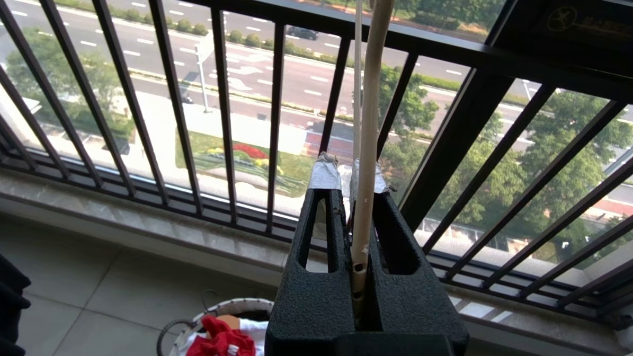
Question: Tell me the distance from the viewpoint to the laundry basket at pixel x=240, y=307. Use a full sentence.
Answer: The distance from the camera to the laundry basket at pixel x=240, y=307 is 1030 millimetres.

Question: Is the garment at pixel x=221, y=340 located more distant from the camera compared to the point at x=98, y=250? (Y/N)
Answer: N

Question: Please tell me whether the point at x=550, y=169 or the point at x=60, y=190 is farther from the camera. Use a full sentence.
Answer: When the point at x=550, y=169 and the point at x=60, y=190 are compared by camera distance, the farther is the point at x=60, y=190.

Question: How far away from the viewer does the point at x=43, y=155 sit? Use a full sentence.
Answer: Measured from the camera, the point at x=43, y=155 is 1228 millimetres away.

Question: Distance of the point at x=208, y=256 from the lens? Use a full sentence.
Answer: The point at x=208, y=256 lies at roughly 1214 millimetres from the camera.

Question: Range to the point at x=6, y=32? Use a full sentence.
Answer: In camera coordinates, the point at x=6, y=32 has a depth of 820 millimetres.

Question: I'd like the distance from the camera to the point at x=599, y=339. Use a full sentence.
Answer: From the viewpoint of this photo, the point at x=599, y=339 is 1112 millimetres away.

